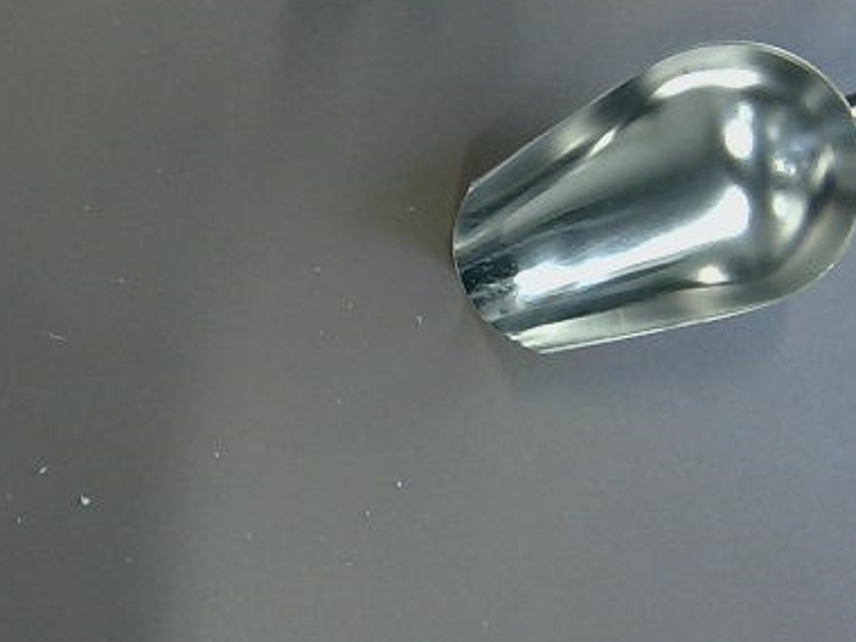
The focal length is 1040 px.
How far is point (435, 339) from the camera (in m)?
0.406
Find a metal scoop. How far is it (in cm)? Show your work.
Position in the image: (701, 192)
Opposite edges: (736, 43), (788, 293)
Apparent size = sqrt((788 - 736)**2 + (293 - 43)**2) = 255 px
True size ~ 9.5 cm
Depth = focal length * true size / apparent size = 1040 * 9.5 / 255 = 38.7 cm
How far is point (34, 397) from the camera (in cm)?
39.5
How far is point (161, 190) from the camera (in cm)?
40.4
